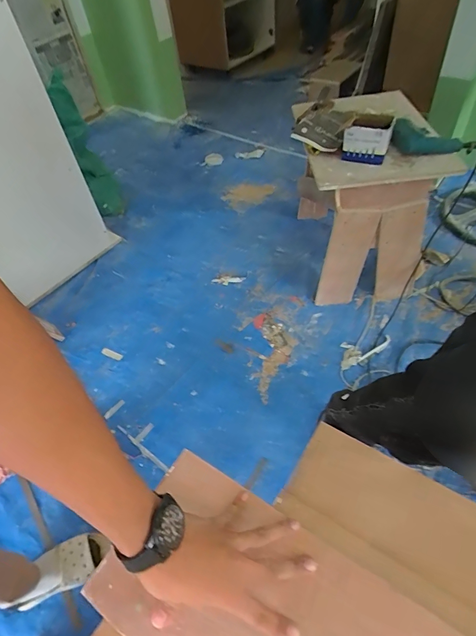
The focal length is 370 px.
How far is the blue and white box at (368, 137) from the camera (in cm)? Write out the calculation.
Opposite edges: (342, 138), (391, 138)
Physical span ≈ 15.2 cm
Span in the image = 391 − 342 = 49 px
Depth = focal length × physical span / span in the image = 370 × 15.2 / 49 = 114.8 cm
